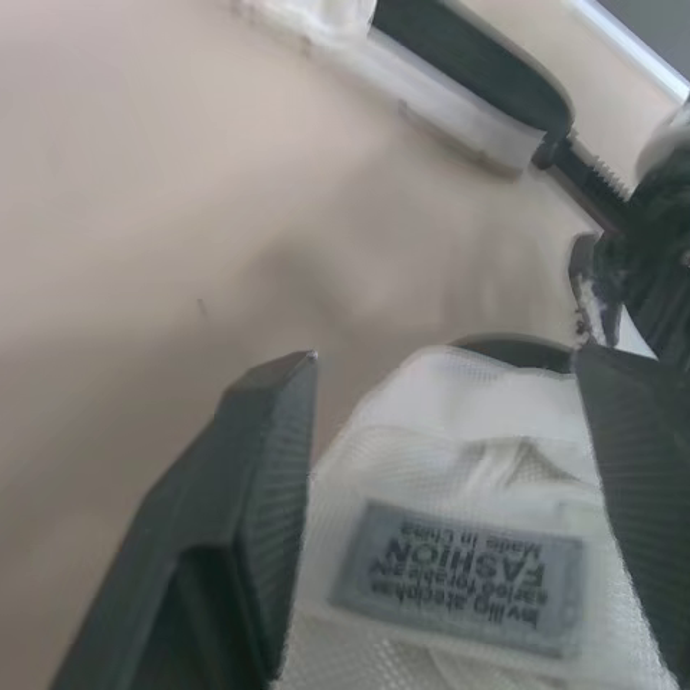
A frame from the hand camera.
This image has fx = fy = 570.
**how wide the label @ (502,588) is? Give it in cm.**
1.7cm

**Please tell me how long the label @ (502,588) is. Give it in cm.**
3.6cm

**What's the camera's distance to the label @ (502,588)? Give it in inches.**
3.3in

